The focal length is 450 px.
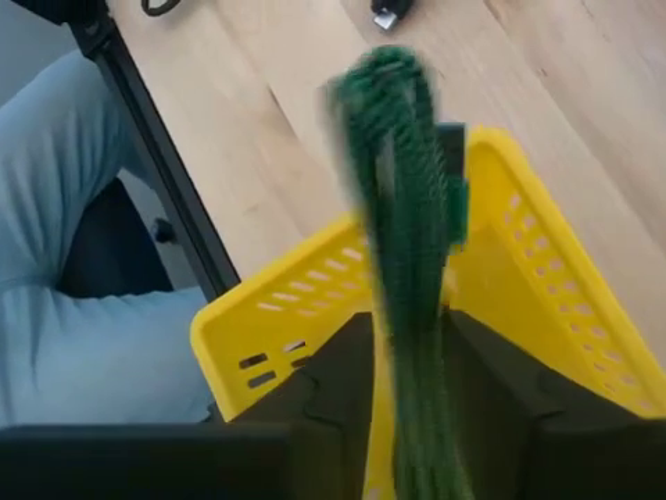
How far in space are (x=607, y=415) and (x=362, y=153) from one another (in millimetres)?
60

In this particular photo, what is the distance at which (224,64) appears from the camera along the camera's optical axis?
0.220 metres

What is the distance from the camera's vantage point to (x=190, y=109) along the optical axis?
22.7 cm

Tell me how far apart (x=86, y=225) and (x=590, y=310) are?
72.6cm

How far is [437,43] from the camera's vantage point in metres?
0.179

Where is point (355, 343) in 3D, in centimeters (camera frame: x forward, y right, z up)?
(8.5, 0.5, -1.8)

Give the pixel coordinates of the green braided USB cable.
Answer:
[401, 264]

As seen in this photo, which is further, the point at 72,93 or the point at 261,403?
the point at 72,93

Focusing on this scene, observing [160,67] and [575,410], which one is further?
[160,67]

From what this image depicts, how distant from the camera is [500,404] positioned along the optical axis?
0.232ft

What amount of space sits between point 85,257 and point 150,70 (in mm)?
522

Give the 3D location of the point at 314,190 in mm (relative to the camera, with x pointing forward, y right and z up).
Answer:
(198, -8, 26)

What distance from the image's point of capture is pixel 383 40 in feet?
0.615

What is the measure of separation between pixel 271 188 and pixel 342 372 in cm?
14.6

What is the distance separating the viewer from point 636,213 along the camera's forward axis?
5.84 inches

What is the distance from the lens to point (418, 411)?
0.098 m

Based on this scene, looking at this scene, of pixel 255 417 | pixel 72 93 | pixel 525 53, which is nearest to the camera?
pixel 255 417

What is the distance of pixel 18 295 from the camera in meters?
0.604
